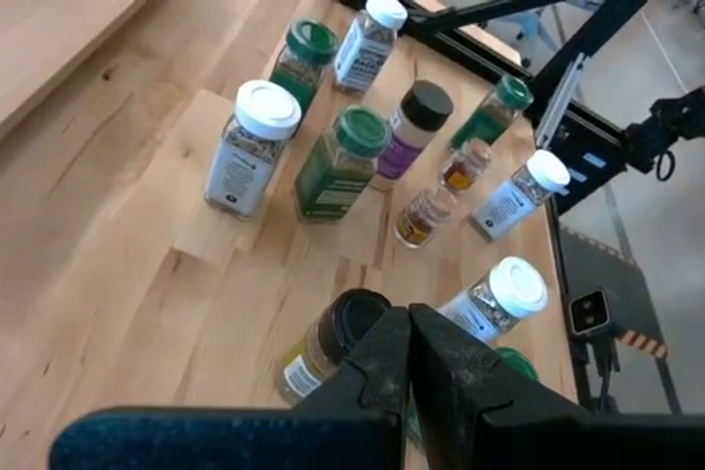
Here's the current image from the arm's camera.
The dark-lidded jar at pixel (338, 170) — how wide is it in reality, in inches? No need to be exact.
about 2 in
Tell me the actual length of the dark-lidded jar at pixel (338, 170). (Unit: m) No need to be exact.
about 0.11 m
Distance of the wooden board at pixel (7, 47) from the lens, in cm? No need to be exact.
about 30 cm
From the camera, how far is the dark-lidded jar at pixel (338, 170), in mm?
about 342 mm
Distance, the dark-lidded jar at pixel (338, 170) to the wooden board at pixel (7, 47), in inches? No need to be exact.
about 10 in
